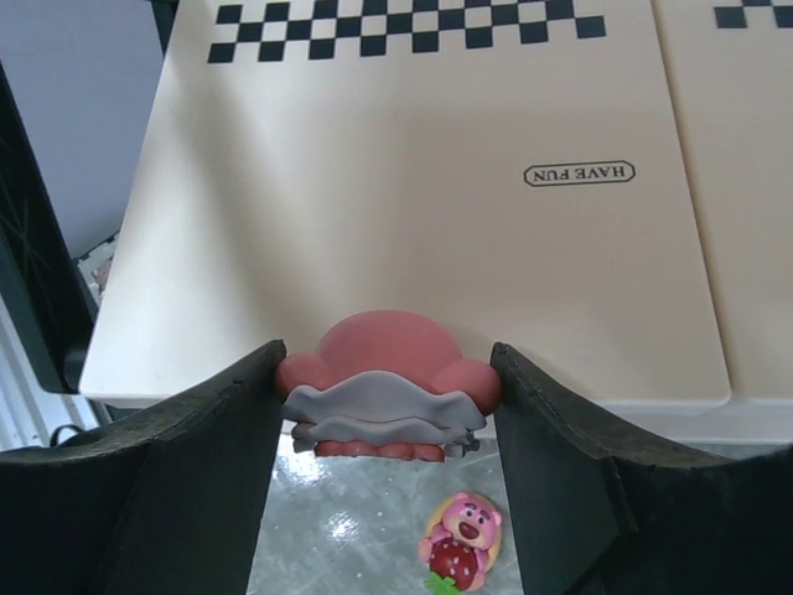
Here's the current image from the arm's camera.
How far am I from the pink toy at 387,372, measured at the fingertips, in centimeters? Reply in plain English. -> From the end effector fingertips to the pink toy at 387,372 it is 3.4 cm.
